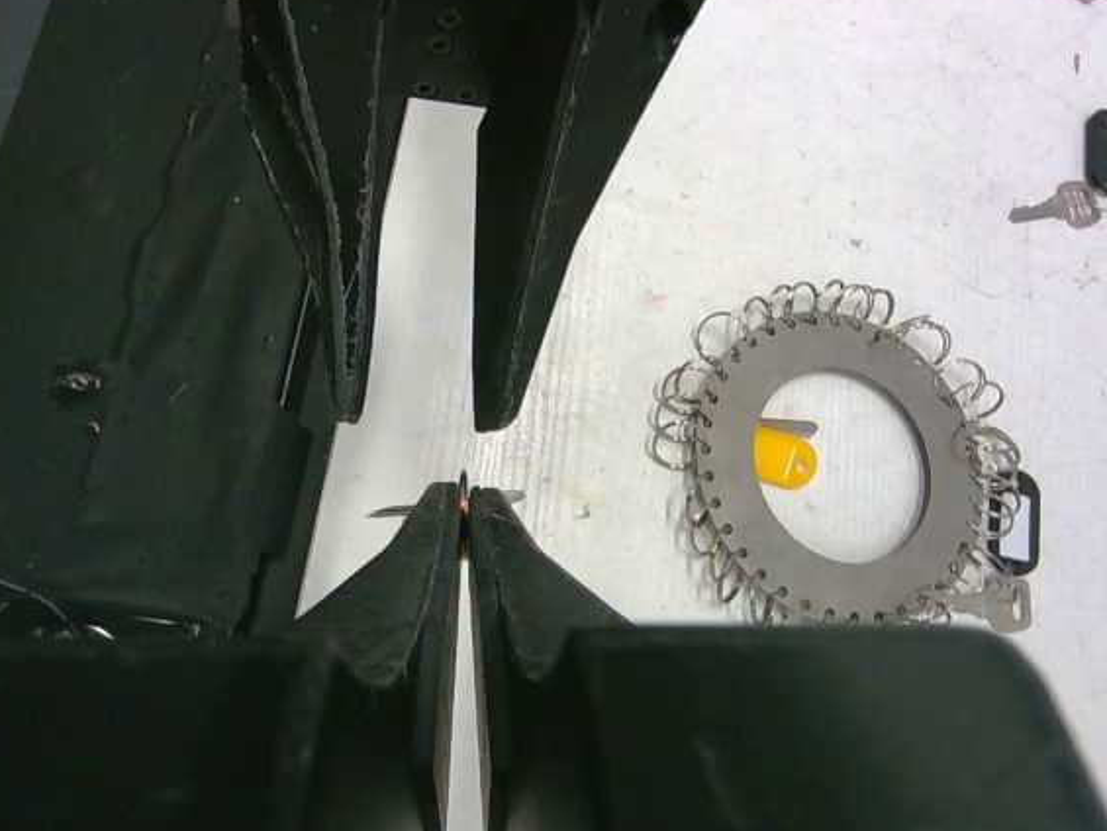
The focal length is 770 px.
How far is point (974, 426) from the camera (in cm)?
35.3
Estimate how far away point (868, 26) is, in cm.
39.6
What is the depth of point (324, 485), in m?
0.305
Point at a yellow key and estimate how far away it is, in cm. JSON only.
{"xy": [786, 461], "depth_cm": 33.2}
